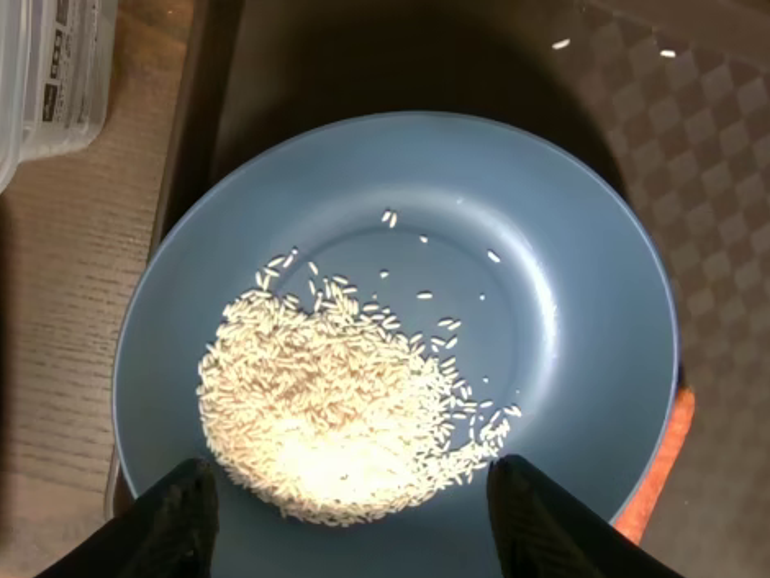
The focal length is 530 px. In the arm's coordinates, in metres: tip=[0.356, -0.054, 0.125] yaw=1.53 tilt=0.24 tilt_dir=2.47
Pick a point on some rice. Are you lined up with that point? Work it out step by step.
Rice: pixel (326, 400)
Where the gripper would land: (307, 298)
Error right in the picture: about 0.007 m
Error up in the picture: about -0.043 m
Picture right, in the arm's axes = (cos(yaw), sin(yaw)) = (cos(1.53), sin(1.53)) = (0.041, 0.999)
Picture up, in the arm's axes = (-sin(yaw), cos(yaw)) = (-0.999, 0.041)
Move = error right * picture right + error up * picture up = 0.007 * (0.041, 0.999) + (-0.043) * (-0.999, 0.041) = (0.043, 0.005) m
Target = tip + move = (0.356, -0.054) + (0.043, 0.005) = (0.399, -0.049) m
Length of the move = sqrt(0.043^2 + 0.005^2) = 0.043 m
Lined up (within 0.02 m)? 0.043 >= 0.02, so no
